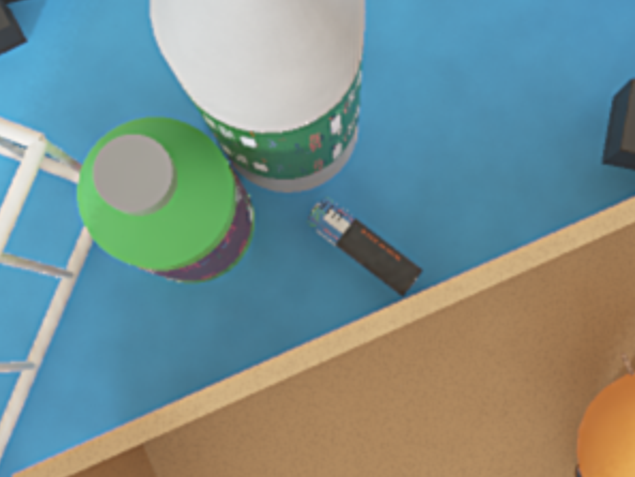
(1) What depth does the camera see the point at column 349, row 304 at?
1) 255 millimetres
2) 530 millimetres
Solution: 2)
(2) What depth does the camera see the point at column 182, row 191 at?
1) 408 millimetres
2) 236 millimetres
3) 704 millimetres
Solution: 1)
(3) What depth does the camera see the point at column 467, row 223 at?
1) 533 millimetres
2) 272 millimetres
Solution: 1)
